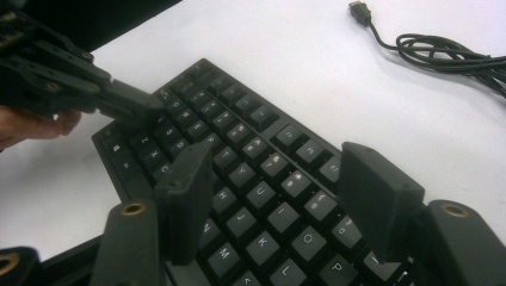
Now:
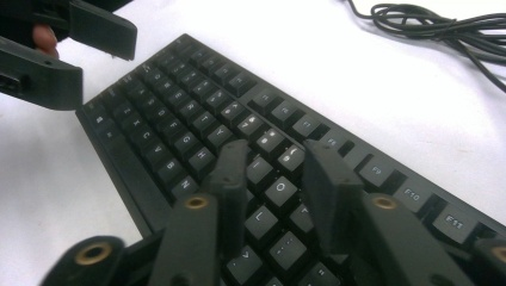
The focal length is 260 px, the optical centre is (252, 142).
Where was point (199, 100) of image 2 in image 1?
[220, 133]
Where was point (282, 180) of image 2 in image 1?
[309, 230]
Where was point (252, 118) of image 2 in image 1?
[276, 157]
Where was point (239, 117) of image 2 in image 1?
[262, 155]
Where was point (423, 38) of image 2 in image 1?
[452, 73]
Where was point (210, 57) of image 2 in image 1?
[230, 86]
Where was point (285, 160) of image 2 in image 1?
[312, 207]
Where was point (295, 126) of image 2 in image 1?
[322, 170]
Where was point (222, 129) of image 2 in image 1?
[244, 167]
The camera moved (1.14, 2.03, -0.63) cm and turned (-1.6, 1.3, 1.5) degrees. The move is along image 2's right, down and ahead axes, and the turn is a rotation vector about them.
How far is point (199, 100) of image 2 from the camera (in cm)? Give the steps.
Same point in image 1: (220, 133)
Lens distortion: small
Without the rotation = (220, 133) rotated by (1.6, -1.3, -1.5) degrees = (214, 127)
Disparity in y = 127 - 100 = 27 px
Pixels from centre = 127 - 142 = -15 px
Depth = (focal length × move down - pixels from centre × move ahead) / disparity = (260 × 2.03 - (-15) × (-0.63)) / 27 = (527.8 - 9.45) / 27 = 518.35 / 27 = 19.2 cm
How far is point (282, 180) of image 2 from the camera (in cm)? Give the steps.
Same point in image 1: (309, 230)
Lens distortion: small
Without the rotation = (309, 230) rotated by (1.6, -1.3, -1.5) degrees = (305, 220)
Disparity in y = 220 - 180 = 40 px
Pixels from centre = 220 - 142 = 78 px
Depth = (focal length × move down - pixels from centre × move ahead) / disparity = (260 × 2.03 - 78 × (-0.63)) / 40 = (527.8 - (-49.14)) / 40 = 576.94 / 40 = 14.4 cm
